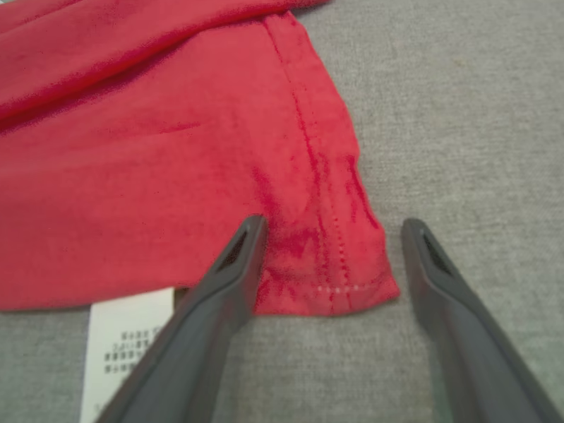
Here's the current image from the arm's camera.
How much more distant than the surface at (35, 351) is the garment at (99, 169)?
2.6 cm.
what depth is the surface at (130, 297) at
The depth is 10.0 cm.
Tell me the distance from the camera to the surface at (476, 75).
I'd estimate 12.6 cm.
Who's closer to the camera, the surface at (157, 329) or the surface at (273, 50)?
The surface at (157, 329), I think.
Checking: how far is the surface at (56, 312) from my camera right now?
Estimated at 10.8 cm.
